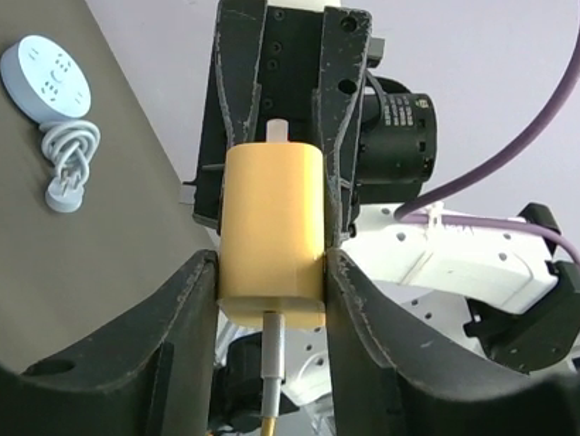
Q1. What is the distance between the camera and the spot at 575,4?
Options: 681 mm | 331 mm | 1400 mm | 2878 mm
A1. 681 mm

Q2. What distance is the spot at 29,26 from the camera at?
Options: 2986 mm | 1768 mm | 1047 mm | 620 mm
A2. 620 mm

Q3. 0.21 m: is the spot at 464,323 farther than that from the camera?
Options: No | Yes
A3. Yes

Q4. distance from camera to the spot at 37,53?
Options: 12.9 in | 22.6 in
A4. 22.6 in

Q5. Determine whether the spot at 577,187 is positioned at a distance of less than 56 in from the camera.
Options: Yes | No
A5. Yes

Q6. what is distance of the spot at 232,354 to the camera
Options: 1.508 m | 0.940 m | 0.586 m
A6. 0.586 m

